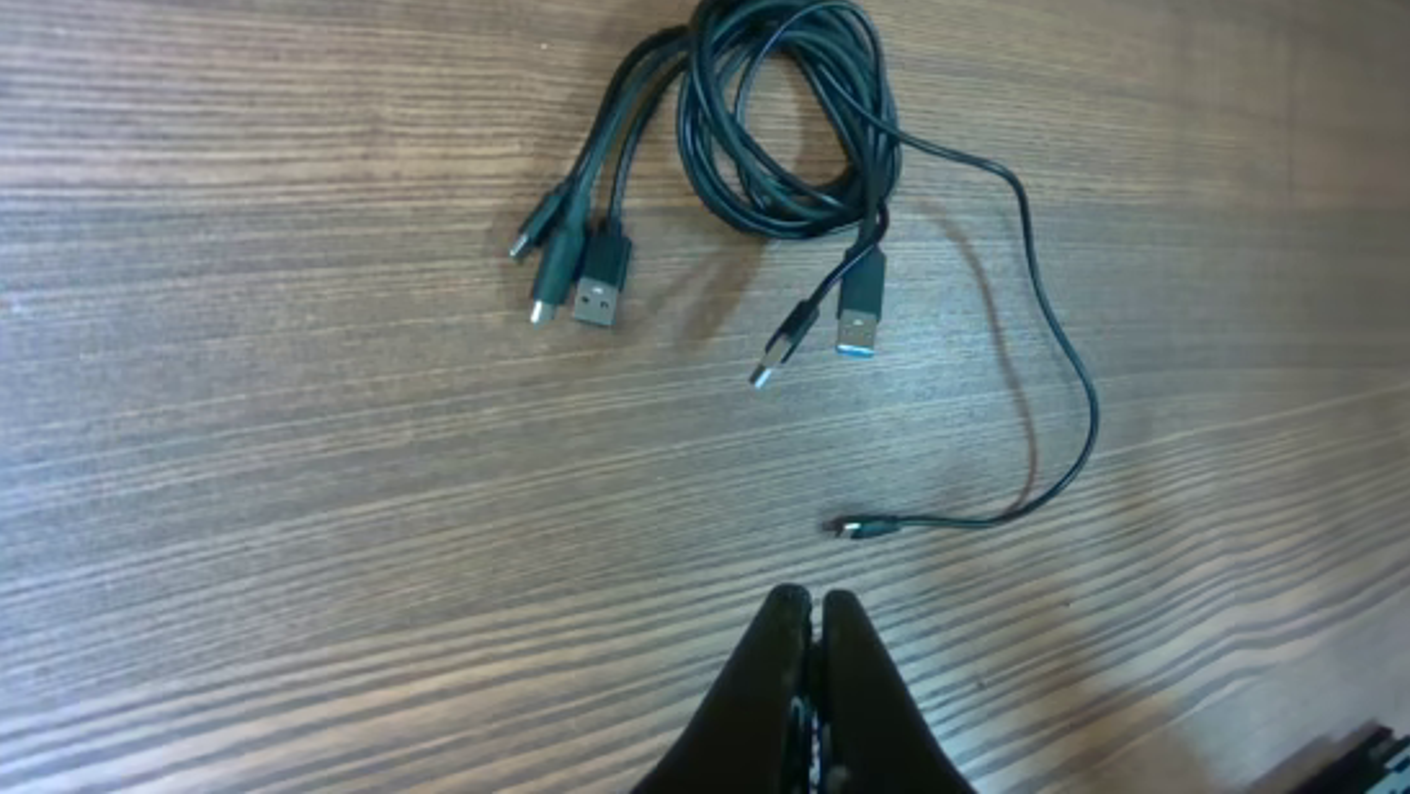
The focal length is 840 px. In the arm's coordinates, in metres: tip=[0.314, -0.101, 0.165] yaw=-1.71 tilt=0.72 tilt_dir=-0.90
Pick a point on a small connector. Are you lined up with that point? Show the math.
Small connector: pixel (601, 279)
Spot straight below the gripper: (505, 461)
Gap right in the picture ≈ 0.025 m
Gap up in the picture ≈ 0.055 m
Picture right, in the arm's axes = (cos(yaw), sin(yaw)) = (cos(-1.71), sin(-1.71)) = (-0.139, -0.990)
Picture up, in the arm's axes = (-sin(yaw), cos(yaw)) = (0.990, -0.139)
Move = gap right × picture right + gap up × picture up = 0.025 × (-0.139, -0.990) + 0.055 × (0.990, -0.139) = (0.051, -0.032) m
Goal = tip + move = (0.314, -0.101) + (0.051, -0.032) = (0.365, -0.133) m
Distance to move = √(0.051² + (-0.032)²) = 0.060 m
Lined up (within 0.02 m)? 0.060 ≥ 0.02, so no
